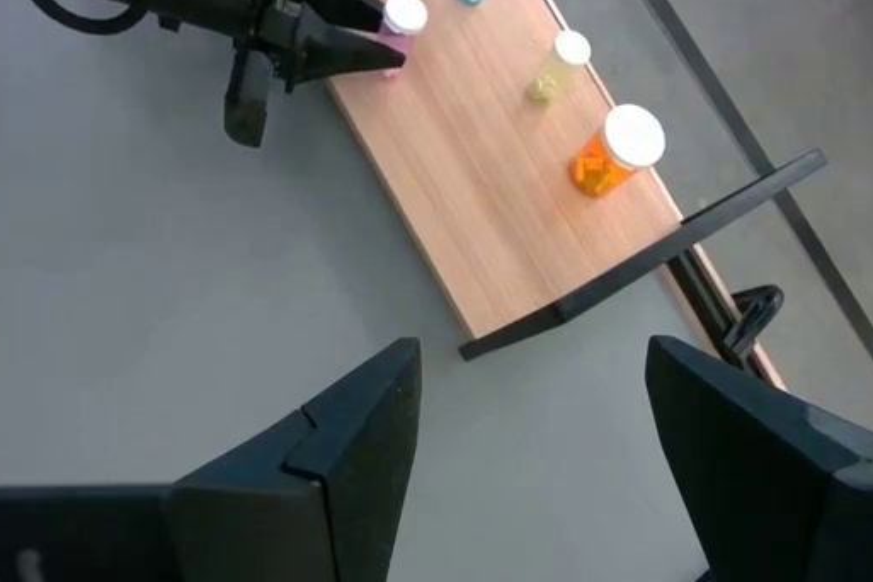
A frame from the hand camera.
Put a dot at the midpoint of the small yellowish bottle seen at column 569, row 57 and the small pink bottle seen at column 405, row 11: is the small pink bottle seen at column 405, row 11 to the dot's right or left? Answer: Left.
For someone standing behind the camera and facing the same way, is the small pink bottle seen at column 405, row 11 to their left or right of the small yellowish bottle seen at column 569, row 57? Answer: Left.
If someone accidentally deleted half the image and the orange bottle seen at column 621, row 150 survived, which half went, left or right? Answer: Left.
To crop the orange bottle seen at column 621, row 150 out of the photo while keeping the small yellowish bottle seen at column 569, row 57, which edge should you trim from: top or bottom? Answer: Bottom.
